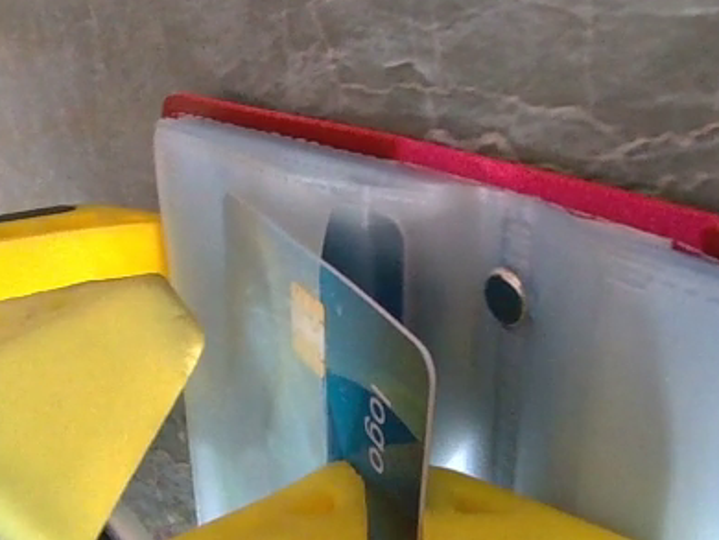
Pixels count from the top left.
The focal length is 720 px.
Between the blue card near (356, 386) and point (83, 140), which is further from where the shot was taken?
Answer:
In terms of distance to the camera, between point (83, 140) and the blue card near (356, 386) the larger belongs to point (83, 140).
Say the depth of point (417, 87). Give it in millimeters.
Answer:
The range from the camera to point (417, 87) is 91 mm.
What's the camera depth reading for point (609, 489)? Give it in millimeters.
Answer:
The camera is separated from point (609, 489) by 71 mm.
I need to know which is nearer the camera, point (478, 17) or point (157, 476).
Answer:
Looking at point (478, 17) and point (157, 476), the camera sits closer to point (478, 17).
Identify the one closer to the camera: point (170, 500) or point (253, 317).
Answer:
Looking at point (170, 500) and point (253, 317), what sits nearer the lens is point (253, 317).
